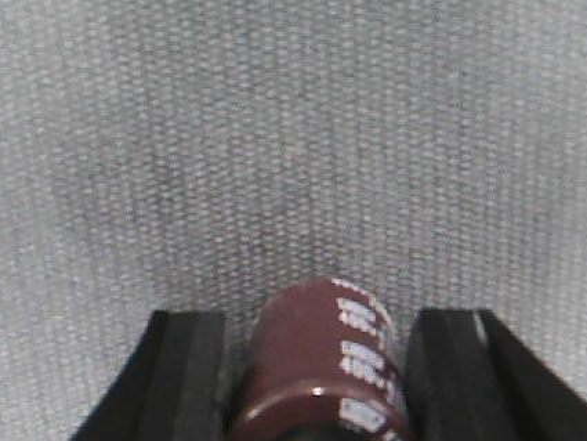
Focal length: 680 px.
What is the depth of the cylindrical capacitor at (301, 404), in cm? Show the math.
Physical size ~ 2.3 cm
Edge pixels: (236, 404), (402, 404)
Size in the image = 402 - 236 = 166 px
Distance = focal length * physical size / size in the image = 680 * 2.3 / 166 = 9.4 cm
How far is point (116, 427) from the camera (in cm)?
8.1
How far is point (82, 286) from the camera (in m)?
0.144
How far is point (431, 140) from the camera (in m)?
0.134
